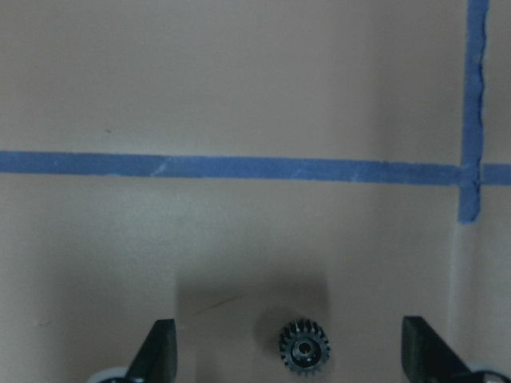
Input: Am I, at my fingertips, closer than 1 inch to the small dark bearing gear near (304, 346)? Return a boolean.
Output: true
